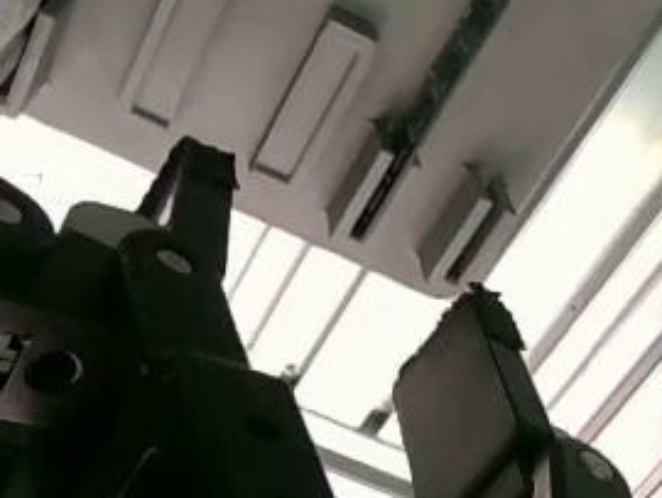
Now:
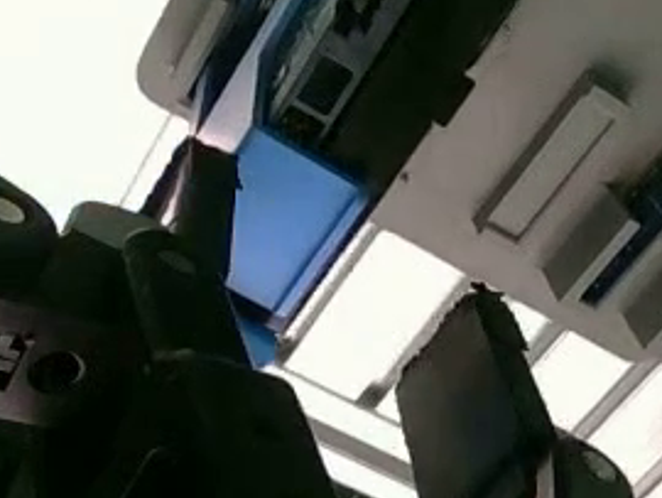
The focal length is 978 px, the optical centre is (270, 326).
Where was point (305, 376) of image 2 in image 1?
hidden
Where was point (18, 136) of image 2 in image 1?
out of view
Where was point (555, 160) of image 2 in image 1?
[309, 97]
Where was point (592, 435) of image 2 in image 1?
hidden
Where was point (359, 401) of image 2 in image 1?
hidden
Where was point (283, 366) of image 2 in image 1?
hidden
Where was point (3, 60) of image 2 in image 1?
out of view
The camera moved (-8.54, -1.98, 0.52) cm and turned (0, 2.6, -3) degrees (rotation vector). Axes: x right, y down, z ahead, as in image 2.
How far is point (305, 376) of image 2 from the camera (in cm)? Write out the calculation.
Match in image 1: hidden, so can't triangulate
Estimated depth: about 36.4 cm
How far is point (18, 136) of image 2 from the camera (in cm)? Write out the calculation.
Match in image 1: out of view, so can't triangulate
Estimated depth: about 31.6 cm
